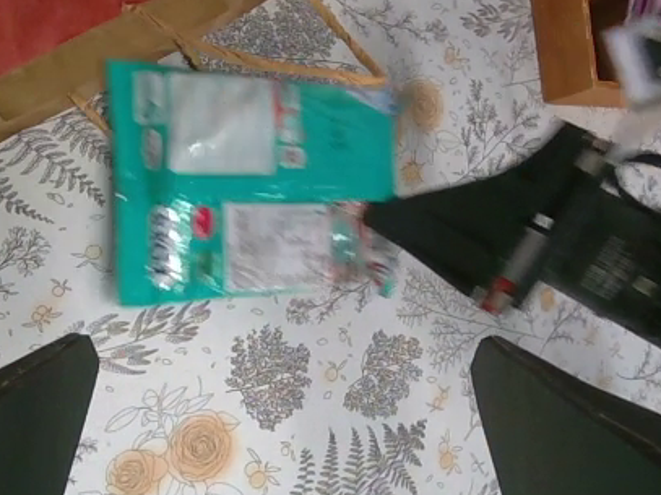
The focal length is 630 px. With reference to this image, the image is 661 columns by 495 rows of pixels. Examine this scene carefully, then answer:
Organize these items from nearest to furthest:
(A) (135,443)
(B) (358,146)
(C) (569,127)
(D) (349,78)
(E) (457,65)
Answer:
(C) (569,127)
(A) (135,443)
(B) (358,146)
(D) (349,78)
(E) (457,65)

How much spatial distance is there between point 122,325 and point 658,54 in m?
0.295

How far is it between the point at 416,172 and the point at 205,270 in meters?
0.192

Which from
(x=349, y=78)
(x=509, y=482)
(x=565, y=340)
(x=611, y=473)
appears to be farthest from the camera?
(x=565, y=340)

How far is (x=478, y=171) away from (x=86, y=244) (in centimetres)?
30.7

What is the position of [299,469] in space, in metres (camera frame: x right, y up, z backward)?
(-0.020, -0.140, -0.393)

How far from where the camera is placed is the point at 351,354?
42.3 cm

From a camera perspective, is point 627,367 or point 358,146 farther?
point 627,367

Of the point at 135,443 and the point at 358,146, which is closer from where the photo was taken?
the point at 135,443

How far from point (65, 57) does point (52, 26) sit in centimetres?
12.6

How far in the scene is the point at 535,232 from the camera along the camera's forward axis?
0.314 m

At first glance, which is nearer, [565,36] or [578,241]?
[578,241]

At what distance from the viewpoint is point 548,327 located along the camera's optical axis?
1.766 feet

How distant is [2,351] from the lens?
0.304m

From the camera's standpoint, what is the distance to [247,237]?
35.0cm

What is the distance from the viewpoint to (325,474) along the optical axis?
403 millimetres

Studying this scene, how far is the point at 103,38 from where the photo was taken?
34.4cm

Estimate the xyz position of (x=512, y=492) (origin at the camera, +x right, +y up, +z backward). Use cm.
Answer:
(3.7, -4.9, -12.7)

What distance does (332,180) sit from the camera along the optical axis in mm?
365

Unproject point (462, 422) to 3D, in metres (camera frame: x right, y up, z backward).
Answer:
(0.098, -0.132, -0.474)

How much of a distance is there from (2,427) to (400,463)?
0.374m

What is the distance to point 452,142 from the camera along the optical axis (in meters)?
0.491

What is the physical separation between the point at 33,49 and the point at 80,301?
0.153 meters
